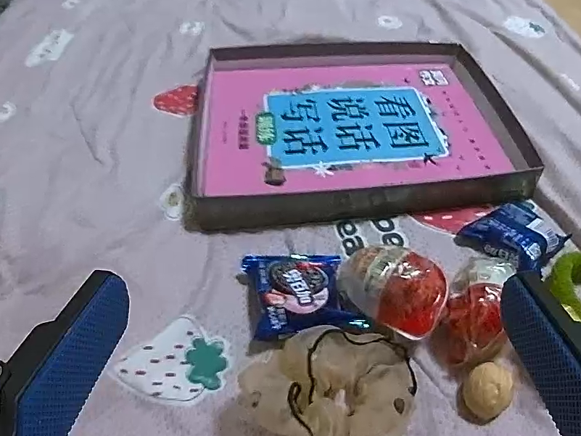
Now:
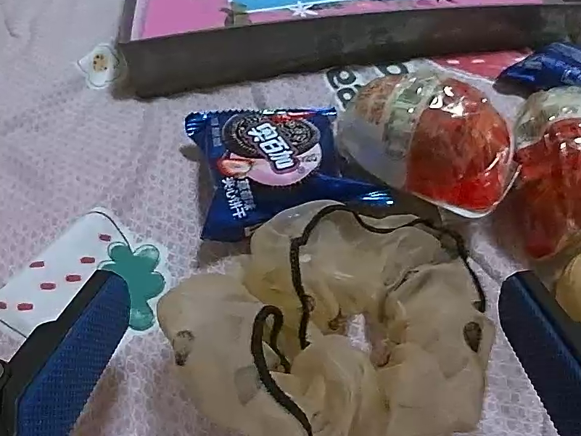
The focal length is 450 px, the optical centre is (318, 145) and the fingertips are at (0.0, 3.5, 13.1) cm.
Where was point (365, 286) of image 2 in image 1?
[346, 374]
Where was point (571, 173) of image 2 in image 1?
[475, 318]
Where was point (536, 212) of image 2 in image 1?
[456, 337]
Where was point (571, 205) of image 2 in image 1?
[474, 336]
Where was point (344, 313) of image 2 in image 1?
[333, 388]
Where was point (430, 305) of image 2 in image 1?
[380, 387]
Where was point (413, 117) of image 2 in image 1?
[383, 279]
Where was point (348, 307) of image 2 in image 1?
[335, 385]
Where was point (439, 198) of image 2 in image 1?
[395, 326]
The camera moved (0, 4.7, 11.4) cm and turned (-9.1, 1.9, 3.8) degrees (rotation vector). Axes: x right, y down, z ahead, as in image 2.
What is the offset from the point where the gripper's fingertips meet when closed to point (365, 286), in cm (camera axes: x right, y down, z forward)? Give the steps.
Match in image 1: (346, 374)
Lens distortion: too large to triangulate
Depth ≈ 13.3 cm
Right of the camera ≈ 1.4 cm
Down from the camera ≈ 4.4 cm
Offset = (right, down, depth) − fingertips = (1.4, 4.4, 13.3) − (0.0, 3.5, 13.1) = (1.4, 0.9, 0.2) cm
Between the fingers? yes
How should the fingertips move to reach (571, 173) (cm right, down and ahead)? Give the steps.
Match in image 1: (475, 318)
Lens distortion: large, but it mostly cancels out here
Without the rotation = (475, 318) rotated by (9.1, -1.9, -3.8) degrees = (460, 229)
Disparity in x = 460 − 571 = -111 px
Pixels from centre = 460 − 318 = 142 px
Depth = (focal length × move right − pixels from centre × move ahead) / disparity = (450 × 0 − 142 × 11.4) / (-111) = (0 − 1618.8) / (-111) = -1618.8 / (-111) = 14.6 cm
Right of the camera ≈ 9.3 cm
Down from the camera ≈ 1.0 cm
Offset = (right, down, depth) − fingertips = (9.3, 1.0, 14.6) − (0.0, 3.5, 13.1) = (9.3, -2.5, 1.5) cm
Between the fingers? no
